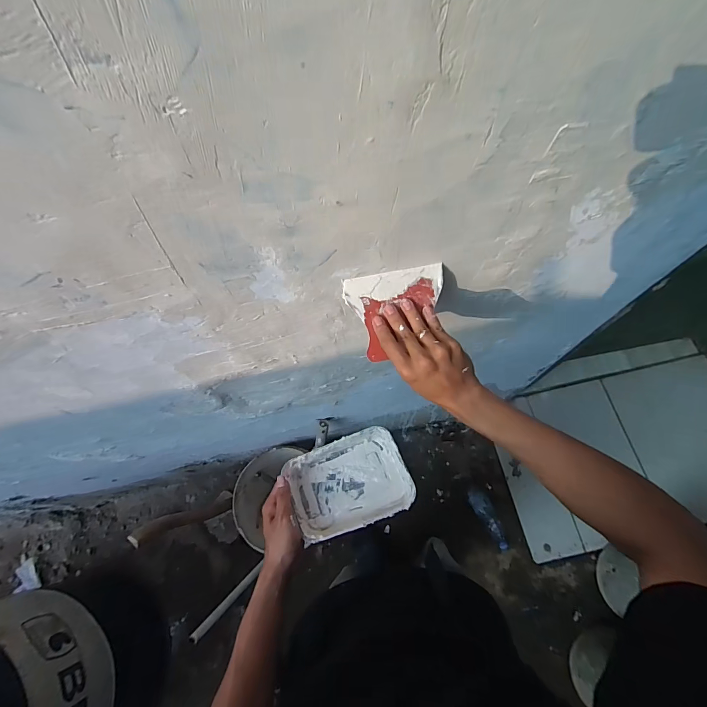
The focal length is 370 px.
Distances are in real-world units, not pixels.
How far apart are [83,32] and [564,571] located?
73.28 inches

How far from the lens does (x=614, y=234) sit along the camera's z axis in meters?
0.493

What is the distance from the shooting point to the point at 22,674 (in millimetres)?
875

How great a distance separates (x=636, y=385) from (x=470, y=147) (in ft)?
5.916

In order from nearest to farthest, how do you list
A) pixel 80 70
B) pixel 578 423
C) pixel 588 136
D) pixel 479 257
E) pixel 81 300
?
pixel 80 70 → pixel 588 136 → pixel 81 300 → pixel 479 257 → pixel 578 423

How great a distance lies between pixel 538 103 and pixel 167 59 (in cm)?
26.3

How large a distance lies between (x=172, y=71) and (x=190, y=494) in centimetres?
165.7

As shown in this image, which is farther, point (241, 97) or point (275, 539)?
point (275, 539)

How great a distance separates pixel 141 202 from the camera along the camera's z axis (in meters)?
0.291

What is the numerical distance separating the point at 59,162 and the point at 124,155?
43 millimetres

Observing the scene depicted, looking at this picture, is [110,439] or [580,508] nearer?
[580,508]

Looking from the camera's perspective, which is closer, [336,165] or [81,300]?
[336,165]

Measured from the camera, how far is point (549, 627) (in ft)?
4.615

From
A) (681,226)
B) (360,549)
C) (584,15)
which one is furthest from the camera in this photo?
(360,549)

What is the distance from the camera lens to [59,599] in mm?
1125

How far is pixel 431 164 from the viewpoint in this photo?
0.319 m

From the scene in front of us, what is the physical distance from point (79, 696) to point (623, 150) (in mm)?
1574

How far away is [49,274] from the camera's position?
0.340 meters

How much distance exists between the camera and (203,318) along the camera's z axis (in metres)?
0.464

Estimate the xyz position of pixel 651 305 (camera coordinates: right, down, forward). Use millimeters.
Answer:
(1212, -195, 1522)

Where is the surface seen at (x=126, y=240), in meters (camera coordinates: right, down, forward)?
(-0.196, -0.098, 0.323)

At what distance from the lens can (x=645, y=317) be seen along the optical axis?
1.575 m

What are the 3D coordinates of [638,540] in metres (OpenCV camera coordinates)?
(0.268, 0.176, 0.351)
